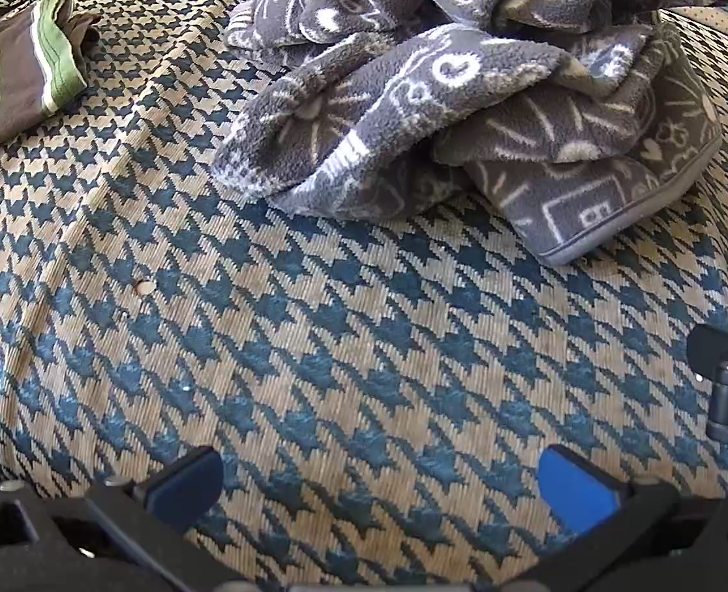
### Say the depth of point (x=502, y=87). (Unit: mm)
About 129 mm.

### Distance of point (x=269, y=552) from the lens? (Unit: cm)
About 15.6 cm.

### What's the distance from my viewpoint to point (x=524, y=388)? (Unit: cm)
About 18.7 cm.

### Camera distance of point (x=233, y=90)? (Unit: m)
About 0.288 m.

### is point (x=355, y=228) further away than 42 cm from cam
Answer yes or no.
No.

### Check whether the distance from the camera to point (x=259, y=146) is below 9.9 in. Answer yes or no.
Yes.

